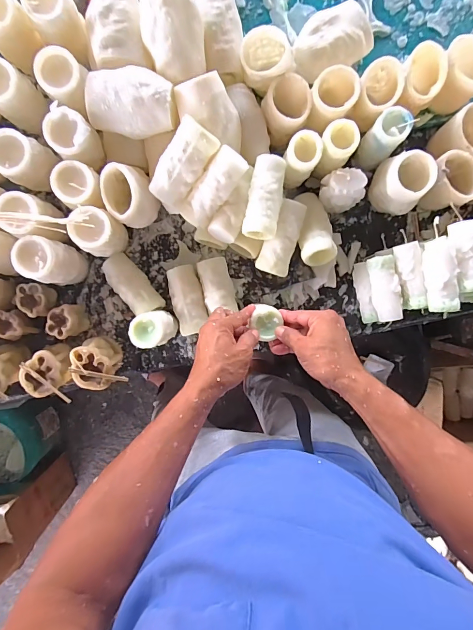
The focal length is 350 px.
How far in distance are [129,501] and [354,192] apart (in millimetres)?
488

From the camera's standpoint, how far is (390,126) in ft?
1.61

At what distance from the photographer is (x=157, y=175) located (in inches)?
19.23

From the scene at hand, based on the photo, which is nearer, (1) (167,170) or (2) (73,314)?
(1) (167,170)

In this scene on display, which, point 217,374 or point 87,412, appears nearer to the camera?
point 217,374

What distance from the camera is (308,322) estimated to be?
0.46 meters

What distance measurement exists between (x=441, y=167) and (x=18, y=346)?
28.47 inches

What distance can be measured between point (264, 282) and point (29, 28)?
496 millimetres

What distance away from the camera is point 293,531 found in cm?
24.1

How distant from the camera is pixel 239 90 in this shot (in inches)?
20.28

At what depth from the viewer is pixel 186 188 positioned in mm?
504

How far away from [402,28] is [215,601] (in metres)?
0.79

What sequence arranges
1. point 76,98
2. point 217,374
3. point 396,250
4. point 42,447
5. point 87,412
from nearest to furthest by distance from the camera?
point 217,374 → point 76,98 → point 396,250 → point 42,447 → point 87,412

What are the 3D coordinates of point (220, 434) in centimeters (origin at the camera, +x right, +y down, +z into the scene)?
(-2.7, 19.8, 57.6)

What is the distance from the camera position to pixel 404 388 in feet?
3.17

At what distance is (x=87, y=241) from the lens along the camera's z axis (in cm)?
49.1

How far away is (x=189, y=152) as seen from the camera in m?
0.47

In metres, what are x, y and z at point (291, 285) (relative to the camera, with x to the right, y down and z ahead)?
(0.093, -0.049, 0.587)

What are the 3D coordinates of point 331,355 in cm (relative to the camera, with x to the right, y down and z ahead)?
(11.5, 4.9, 42.1)

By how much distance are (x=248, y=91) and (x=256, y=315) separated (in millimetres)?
341

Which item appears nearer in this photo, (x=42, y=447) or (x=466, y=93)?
(x=466, y=93)

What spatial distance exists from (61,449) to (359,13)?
4.640ft

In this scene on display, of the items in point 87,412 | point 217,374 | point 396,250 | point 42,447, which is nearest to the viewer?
point 217,374
